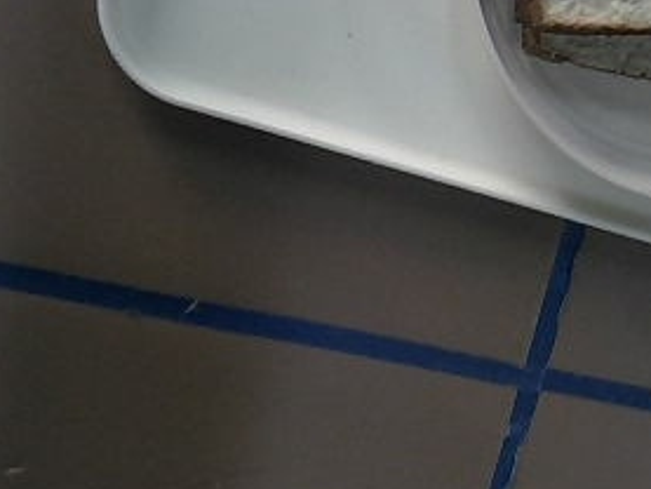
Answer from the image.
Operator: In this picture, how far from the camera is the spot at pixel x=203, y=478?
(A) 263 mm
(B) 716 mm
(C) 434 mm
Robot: (C)
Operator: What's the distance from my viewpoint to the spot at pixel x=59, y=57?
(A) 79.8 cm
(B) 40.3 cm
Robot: (B)
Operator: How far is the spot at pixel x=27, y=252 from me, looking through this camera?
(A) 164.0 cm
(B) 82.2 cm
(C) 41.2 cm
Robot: (C)
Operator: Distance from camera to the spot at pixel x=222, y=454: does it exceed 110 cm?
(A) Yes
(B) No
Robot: (B)
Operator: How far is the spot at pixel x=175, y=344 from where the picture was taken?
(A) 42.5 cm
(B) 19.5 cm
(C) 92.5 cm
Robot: (A)
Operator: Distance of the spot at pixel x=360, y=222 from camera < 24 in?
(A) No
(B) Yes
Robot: (B)
